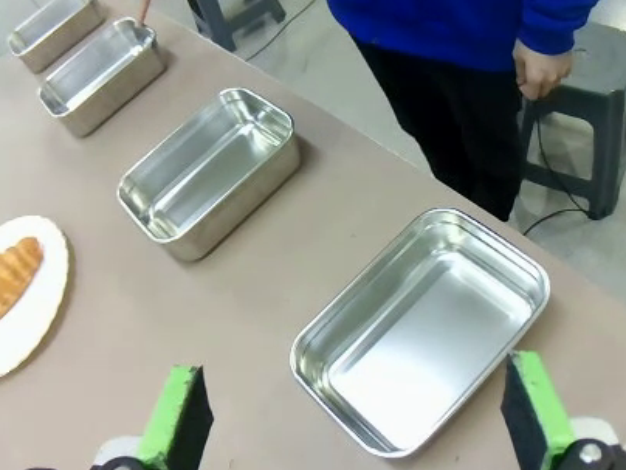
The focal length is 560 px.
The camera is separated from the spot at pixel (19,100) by 34 in.
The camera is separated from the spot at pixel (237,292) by 21 in.
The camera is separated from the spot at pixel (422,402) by 17 in.
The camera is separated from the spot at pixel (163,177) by 24 in.
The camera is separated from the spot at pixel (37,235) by 25 in.
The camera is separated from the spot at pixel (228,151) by 25 in.
